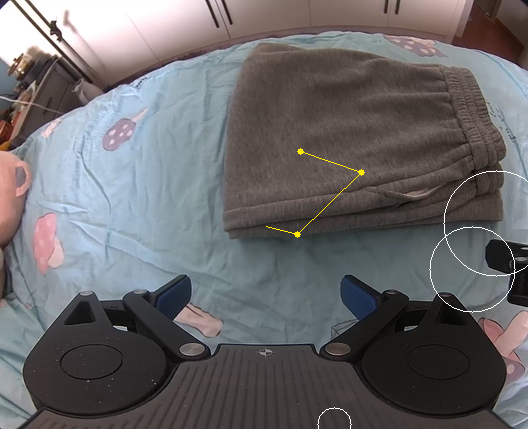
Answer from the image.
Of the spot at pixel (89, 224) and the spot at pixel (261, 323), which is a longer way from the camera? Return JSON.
{"estimate": "spot at pixel (89, 224)"}

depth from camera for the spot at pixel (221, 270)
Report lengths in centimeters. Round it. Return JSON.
{"estimate_cm": 28}

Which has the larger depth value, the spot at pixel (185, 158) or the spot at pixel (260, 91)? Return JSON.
{"estimate": "spot at pixel (185, 158)"}

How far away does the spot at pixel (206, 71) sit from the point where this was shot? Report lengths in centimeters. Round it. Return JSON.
{"estimate_cm": 38}

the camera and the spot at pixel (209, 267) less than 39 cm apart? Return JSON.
{"estimate": true}

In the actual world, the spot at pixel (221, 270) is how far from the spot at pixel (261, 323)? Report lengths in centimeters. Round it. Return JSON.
{"estimate_cm": 8}

